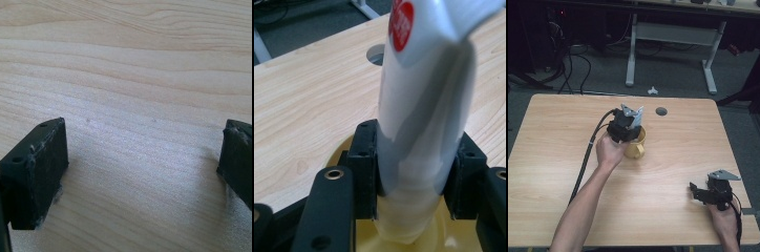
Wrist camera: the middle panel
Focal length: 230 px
Give an estimate of the distance between the surface at column 271, row 81 and the white tube located at column 424, row 105. In m, please. Just the number.
0.288
Work out how far the surface at column 289, row 107 is from the camera's viewpoint. In m, please. Just the number.
0.272
Could you check which is nearer to the camera, the surface at column 490, row 68 or the white tube located at column 424, row 105?
white tube located at column 424, row 105
which is deeper the surface at column 254, row 64 or the surface at column 374, row 38
surface at column 254, row 64
From where this photo was taken, how far away is the surface at column 309, row 46 (m)? Just the number.
0.338
Camera distance of the surface at column 271, row 81 (m)? Just the number.
0.297
please estimate depth for the surface at column 294, row 96
In m, please. Just the number.
0.282
